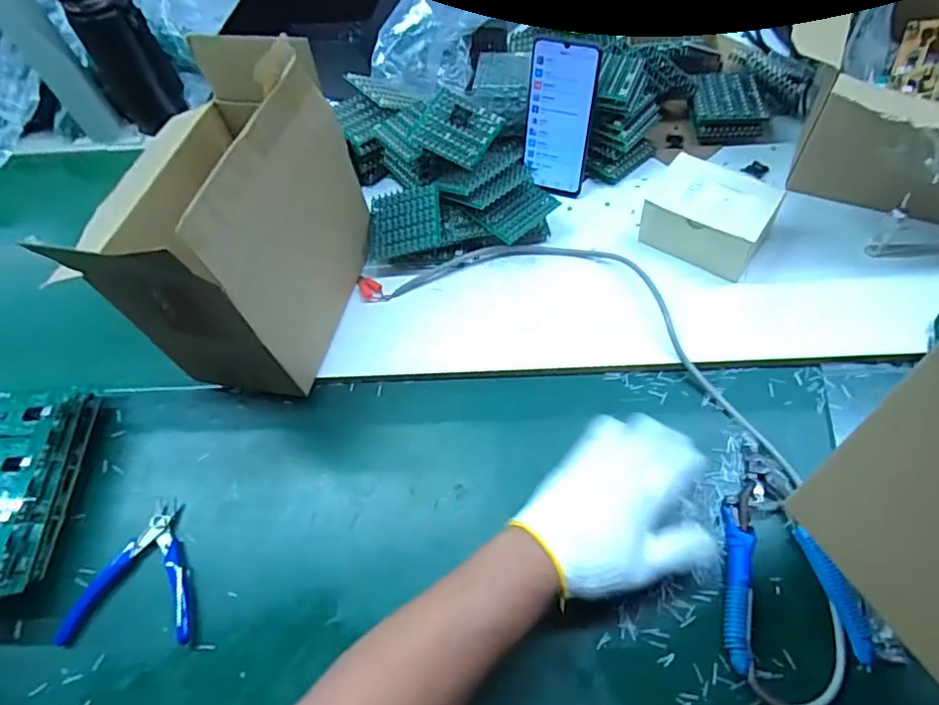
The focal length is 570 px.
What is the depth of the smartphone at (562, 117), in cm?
65.3
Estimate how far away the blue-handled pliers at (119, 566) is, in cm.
49.8
